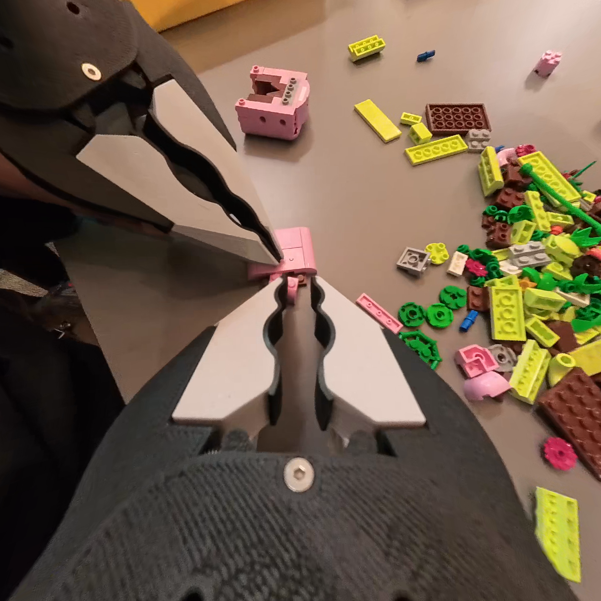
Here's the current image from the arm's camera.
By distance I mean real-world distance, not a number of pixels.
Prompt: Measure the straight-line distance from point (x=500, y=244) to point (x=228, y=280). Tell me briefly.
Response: Approximately 187mm.

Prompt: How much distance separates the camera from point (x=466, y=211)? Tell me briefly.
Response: It's roughly 188mm from the lens.

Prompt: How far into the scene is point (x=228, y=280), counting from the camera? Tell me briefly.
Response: It's 174mm away.

